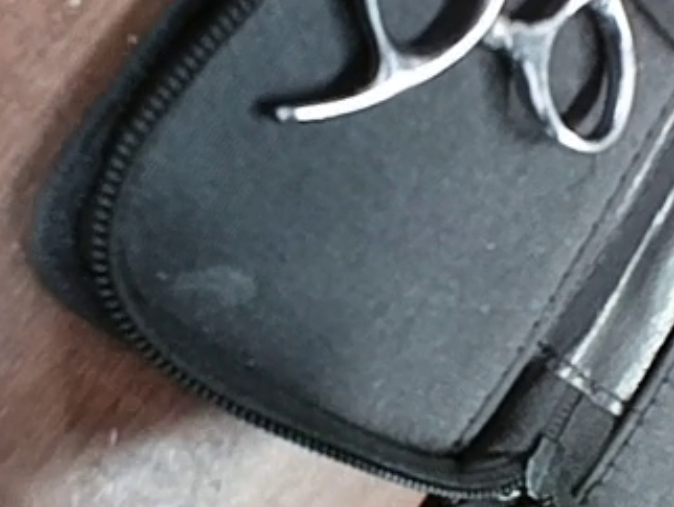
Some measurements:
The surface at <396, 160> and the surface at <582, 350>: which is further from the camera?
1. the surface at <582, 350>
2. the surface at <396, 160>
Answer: 1
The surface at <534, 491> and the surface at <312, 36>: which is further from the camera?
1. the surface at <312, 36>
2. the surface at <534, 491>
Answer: 2
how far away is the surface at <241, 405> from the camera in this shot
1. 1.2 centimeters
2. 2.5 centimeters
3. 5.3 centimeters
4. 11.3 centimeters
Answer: 4
